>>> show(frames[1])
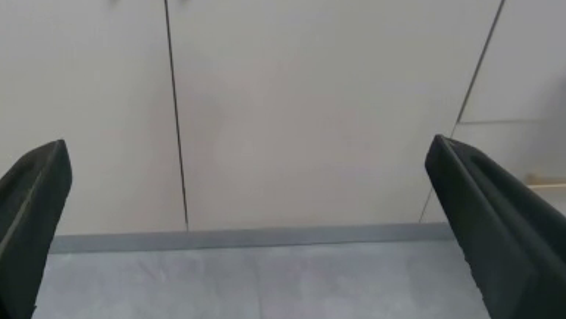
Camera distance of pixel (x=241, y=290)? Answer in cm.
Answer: Roughly 85.7 centimetres.
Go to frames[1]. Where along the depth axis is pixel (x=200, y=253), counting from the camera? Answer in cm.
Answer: Roughly 89.2 centimetres.
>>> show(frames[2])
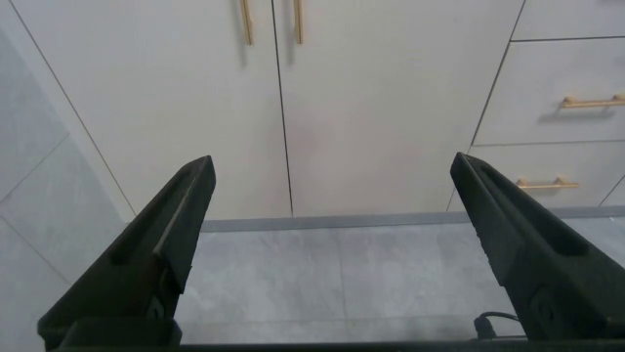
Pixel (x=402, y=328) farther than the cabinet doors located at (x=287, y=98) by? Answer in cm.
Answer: Roughly 15.4 centimetres.
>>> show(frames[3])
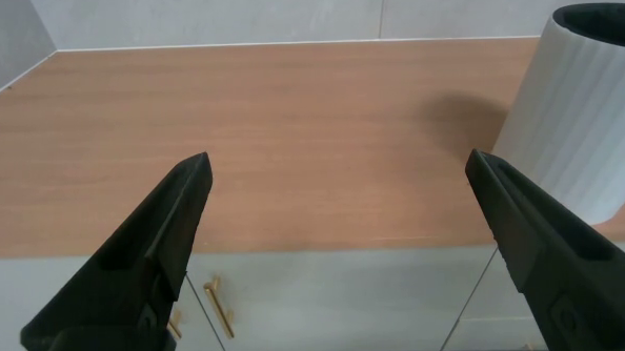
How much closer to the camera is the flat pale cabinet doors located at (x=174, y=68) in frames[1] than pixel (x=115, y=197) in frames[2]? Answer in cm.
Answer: 12.5 centimetres.
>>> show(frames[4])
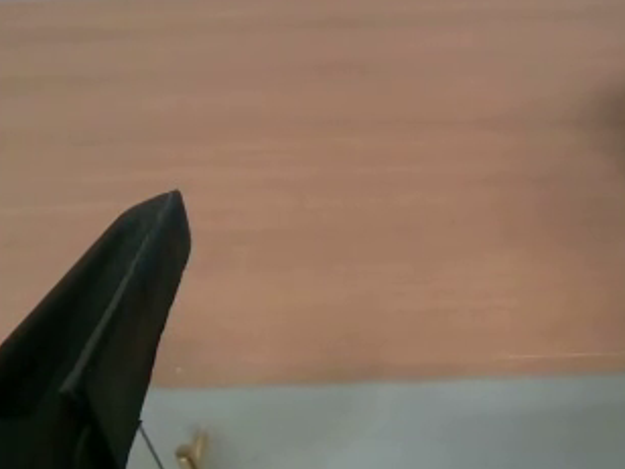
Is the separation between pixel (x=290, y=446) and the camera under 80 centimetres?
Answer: Yes.
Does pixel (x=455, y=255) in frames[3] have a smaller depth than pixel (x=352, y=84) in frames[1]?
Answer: Yes.
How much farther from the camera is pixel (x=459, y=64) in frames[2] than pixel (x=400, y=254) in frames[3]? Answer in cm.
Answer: 18.2 centimetres.
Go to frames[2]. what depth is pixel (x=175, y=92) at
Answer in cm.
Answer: Roughly 55.9 centimetres.
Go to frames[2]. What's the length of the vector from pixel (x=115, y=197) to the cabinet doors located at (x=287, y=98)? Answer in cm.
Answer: Roughly 46.2 centimetres.
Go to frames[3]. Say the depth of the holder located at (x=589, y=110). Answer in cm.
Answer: Roughly 30.1 centimetres.
